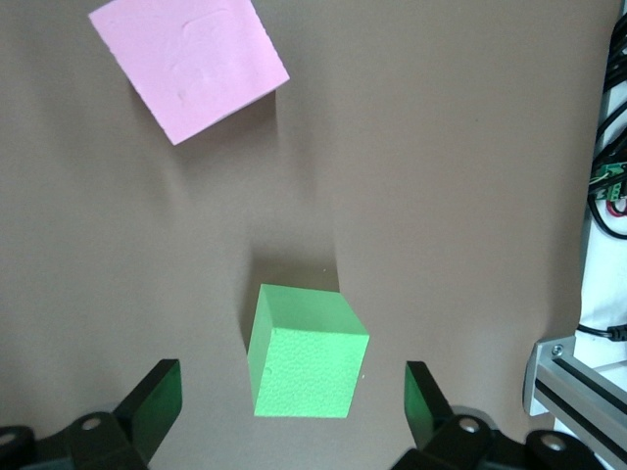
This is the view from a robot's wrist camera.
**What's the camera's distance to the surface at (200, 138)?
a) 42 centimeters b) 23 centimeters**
b

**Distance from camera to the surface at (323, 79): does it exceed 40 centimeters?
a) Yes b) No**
b

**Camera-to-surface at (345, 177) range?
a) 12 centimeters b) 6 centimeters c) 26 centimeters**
c

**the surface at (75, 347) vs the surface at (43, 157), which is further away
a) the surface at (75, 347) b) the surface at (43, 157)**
a

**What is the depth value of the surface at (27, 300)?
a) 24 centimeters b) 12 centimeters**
a

